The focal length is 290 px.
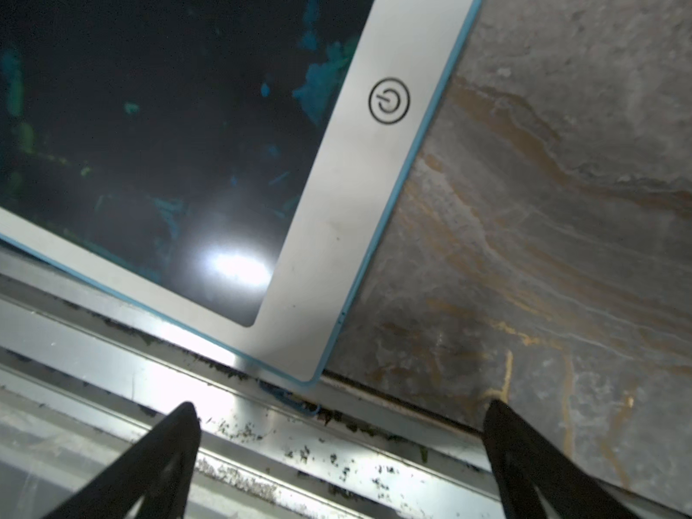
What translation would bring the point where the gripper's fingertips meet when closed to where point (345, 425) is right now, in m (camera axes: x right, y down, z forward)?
(-0.001, 0.013, 0.023)

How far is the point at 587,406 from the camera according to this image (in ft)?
0.35

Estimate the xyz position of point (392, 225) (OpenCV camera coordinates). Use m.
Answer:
(0.017, -0.011, 0.103)

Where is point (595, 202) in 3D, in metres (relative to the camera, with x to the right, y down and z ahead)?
(0.083, -0.018, 0.096)

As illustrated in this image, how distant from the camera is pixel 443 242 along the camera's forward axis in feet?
0.34

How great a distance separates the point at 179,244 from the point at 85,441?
0.09 metres

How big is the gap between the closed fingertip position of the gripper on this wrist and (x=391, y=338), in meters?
0.03

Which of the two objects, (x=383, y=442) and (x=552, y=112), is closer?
(x=552, y=112)

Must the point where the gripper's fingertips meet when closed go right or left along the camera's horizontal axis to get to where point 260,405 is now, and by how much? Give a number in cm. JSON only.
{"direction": "left", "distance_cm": 3.5}

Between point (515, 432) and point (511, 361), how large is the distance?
0.03m

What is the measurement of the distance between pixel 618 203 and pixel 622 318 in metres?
0.04

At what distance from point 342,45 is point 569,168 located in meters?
0.08

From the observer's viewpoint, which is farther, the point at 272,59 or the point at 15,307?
the point at 15,307

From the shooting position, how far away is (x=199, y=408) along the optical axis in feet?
0.40

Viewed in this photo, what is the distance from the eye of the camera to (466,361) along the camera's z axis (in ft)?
0.35

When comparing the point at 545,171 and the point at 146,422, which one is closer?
the point at 545,171

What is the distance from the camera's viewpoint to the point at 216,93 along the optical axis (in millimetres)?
98

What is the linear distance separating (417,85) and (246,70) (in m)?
0.06

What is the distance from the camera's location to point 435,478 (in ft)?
0.38

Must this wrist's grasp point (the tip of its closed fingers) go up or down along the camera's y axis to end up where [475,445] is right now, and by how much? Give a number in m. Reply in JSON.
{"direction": "down", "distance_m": 0.018}

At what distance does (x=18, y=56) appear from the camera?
10.1 cm

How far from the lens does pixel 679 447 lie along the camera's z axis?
0.348 feet

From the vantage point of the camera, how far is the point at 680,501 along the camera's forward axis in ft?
0.36

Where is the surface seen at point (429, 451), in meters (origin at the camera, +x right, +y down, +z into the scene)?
(0.033, 0.070, 0.115)

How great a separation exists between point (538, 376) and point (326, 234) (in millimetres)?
91
